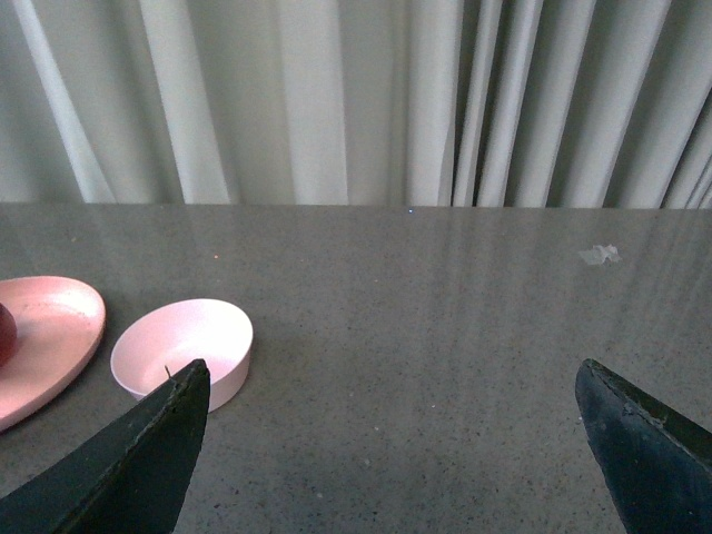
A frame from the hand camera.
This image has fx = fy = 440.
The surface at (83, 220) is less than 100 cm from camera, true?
yes
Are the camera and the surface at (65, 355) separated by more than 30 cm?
yes
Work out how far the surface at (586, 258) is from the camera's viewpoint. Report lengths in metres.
0.586 m, roughly.
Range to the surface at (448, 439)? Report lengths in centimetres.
Around 35.1 cm.
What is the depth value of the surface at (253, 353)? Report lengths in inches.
The camera is 17.2 in from the surface at (253, 353).
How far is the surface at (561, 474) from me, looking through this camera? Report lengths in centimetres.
That's 32.6 cm.
